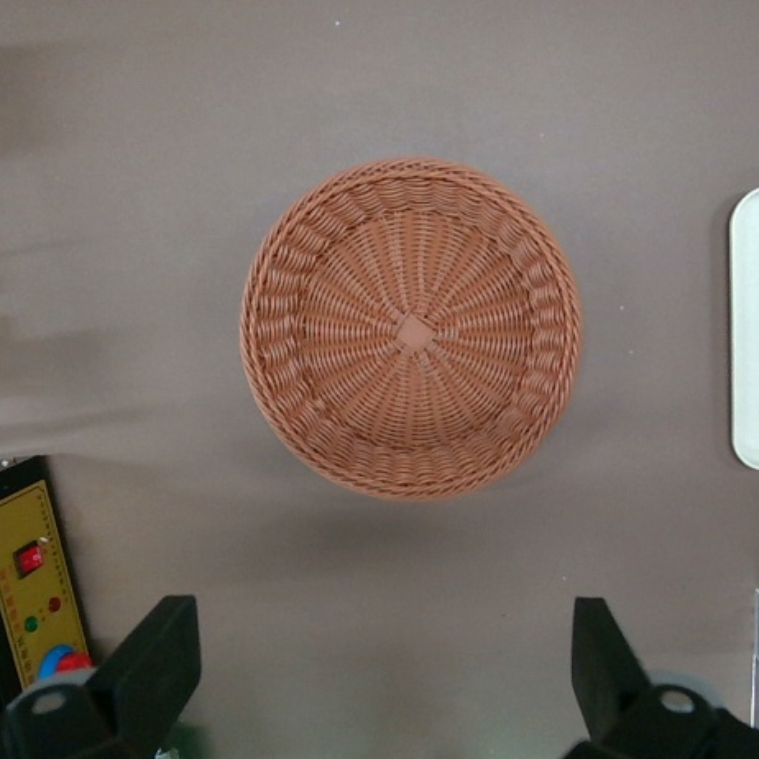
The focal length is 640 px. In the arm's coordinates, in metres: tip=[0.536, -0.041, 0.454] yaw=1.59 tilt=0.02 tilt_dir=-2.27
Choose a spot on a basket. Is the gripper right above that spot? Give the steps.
Basket: pixel (409, 321)
Spot straight below the gripper: (430, 387)
Gap right in the image ≈ -0.018 m
Gap up in the image ≈ 0.061 m
Image right, in the arm's axes = (cos(yaw), sin(yaw)) = (cos(1.59), sin(1.59)) = (-0.019, 1.000)
Image up, in the arm's axes = (-sin(yaw), cos(yaw)) = (-1.000, -0.019)
Move = gap right × image right + gap up × image up = -0.018 × (-0.019, 1.000) + 0.061 × (-1.000, -0.019) = (-0.061, -0.019) m
Target = tip + move = (0.536, -0.041) + (-0.061, -0.019) = (0.475, -0.060) m
Length of the move = √((-0.061)² + (-0.019)²) = 0.064 m
Lined up (within 0.02 m)? 0.064 ≥ 0.02, so no
